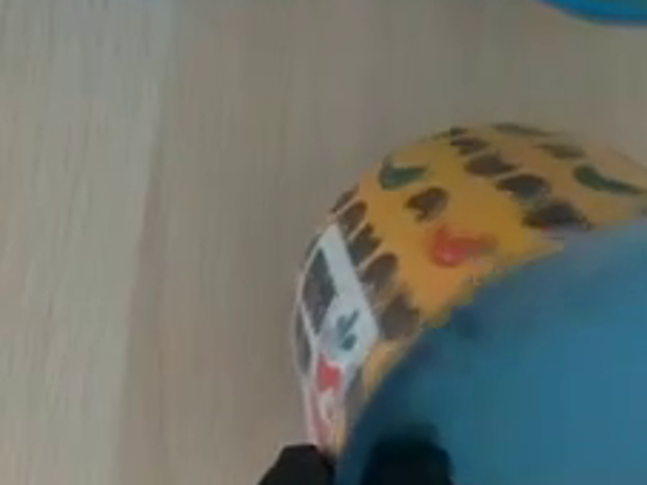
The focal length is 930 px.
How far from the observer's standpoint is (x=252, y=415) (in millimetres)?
159

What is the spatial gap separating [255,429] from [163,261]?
3.4 cm

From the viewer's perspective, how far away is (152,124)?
0.162m

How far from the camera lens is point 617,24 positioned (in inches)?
6.00

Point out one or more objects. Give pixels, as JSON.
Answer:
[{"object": "can", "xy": [617, 469]}]

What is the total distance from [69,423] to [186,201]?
4.6 cm

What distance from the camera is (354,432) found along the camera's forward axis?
9.6cm

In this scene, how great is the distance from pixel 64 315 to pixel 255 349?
0.036 m

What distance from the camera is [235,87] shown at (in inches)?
6.32

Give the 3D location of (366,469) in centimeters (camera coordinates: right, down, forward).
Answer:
(0.4, 2.3, 9.3)

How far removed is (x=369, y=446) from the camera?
9.6 centimetres

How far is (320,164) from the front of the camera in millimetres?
158

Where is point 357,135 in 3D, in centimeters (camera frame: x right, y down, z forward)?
(0.5, -1.8, 15.8)

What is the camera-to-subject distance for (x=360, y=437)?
0.315 ft

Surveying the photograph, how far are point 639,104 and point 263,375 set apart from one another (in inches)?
2.96
